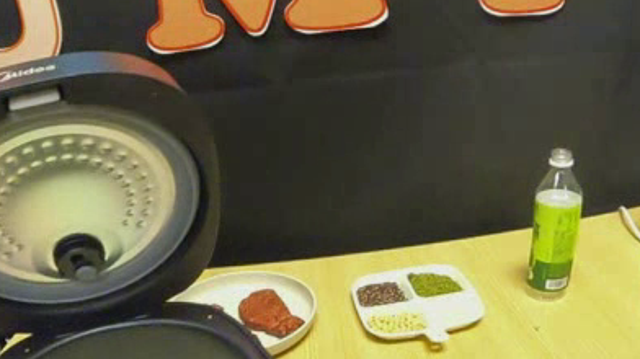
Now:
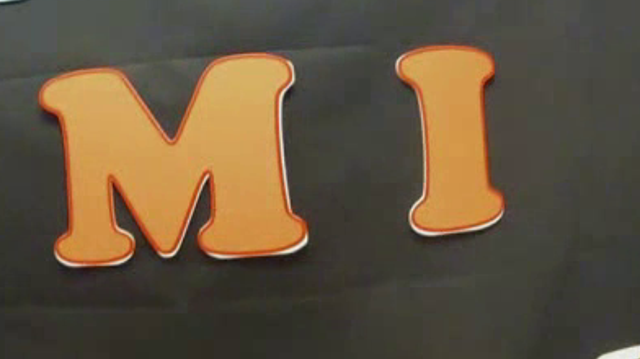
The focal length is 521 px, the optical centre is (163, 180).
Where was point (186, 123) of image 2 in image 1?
out of view
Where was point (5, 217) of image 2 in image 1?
[93, 19]
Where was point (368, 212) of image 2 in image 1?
out of view
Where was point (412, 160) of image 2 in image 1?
out of view
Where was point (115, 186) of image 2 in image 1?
out of view
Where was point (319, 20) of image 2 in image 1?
out of view
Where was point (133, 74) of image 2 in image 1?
out of view
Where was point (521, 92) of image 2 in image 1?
out of view
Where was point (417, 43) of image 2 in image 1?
out of view
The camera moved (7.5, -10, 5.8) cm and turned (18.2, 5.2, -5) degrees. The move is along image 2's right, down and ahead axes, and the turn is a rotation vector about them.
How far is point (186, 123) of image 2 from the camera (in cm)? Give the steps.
Same point in image 1: out of view, so can't triangulate
Depth ≈ 69.4 cm
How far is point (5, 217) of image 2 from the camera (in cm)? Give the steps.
Same point in image 1: (93, 19)
Lens distortion: too large to triangulate
Depth ≈ 76.0 cm
